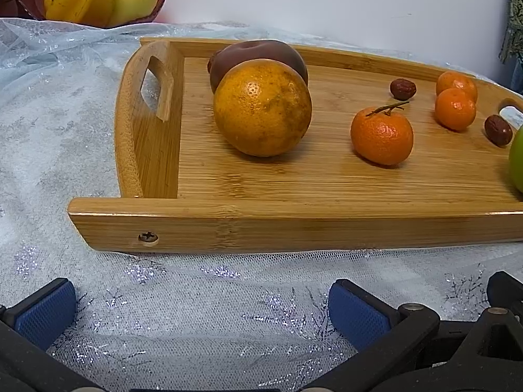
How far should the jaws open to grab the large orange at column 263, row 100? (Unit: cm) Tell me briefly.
About 5.2 centimeters across.
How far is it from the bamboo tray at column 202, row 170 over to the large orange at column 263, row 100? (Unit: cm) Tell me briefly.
It comes to 5.0 centimeters.
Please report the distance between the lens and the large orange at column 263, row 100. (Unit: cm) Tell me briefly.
It's 19.1 centimeters away.
